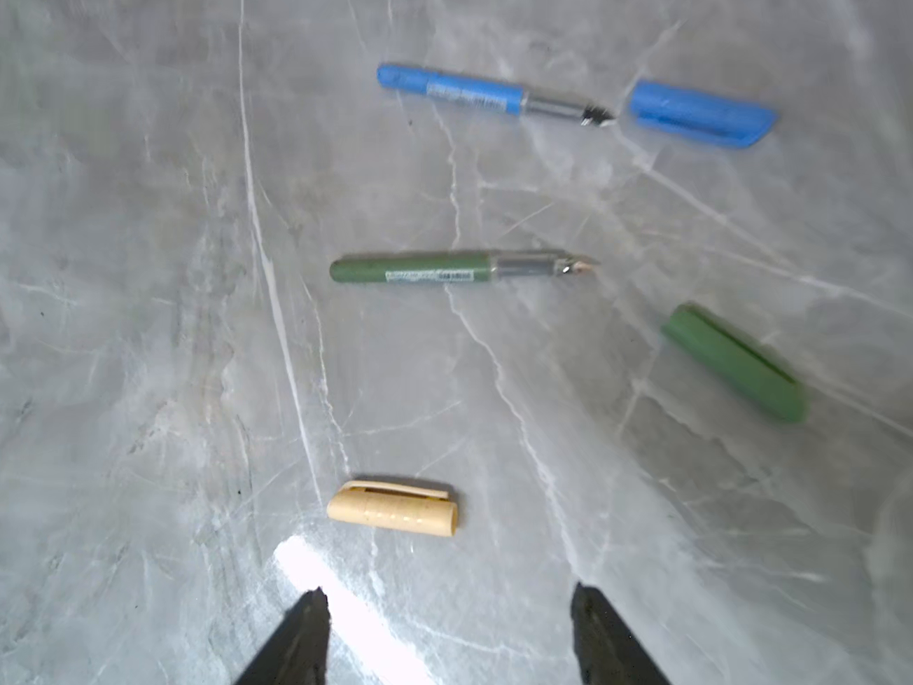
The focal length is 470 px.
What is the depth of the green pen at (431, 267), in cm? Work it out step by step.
True size ≈ 12.5 cm
Opposite edges: (330, 268), (594, 266)
Apparent size = √((594 - 330)² + (268 - 266)²) = 264 px
Distance from the camera = focal length × true size / apparent size = 470 × 12.5 / 264 = 22.3 cm
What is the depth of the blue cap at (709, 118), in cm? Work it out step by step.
True size ≈ 5.7 cm
Opposite edges: (630, 100), (767, 131)
Apparent size = √((767 - 630)² + (131 - 100)²) = 140 px
Distance from the camera = focal length × true size / apparent size = 470 × 5.7 / 140 = 19.1 cm
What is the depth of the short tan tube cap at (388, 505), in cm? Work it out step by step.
True size ≈ 5.7 cm
Opposite edges: (333, 497), (457, 515)
Apparent size = √((457 - 333)² + (515 - 497)²) = 125 px
Distance from the camera = focal length × true size / apparent size = 470 × 5.7 / 125 = 21.4 cm
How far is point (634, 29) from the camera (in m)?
0.23
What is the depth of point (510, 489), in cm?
20.6
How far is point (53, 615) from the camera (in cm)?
24.8
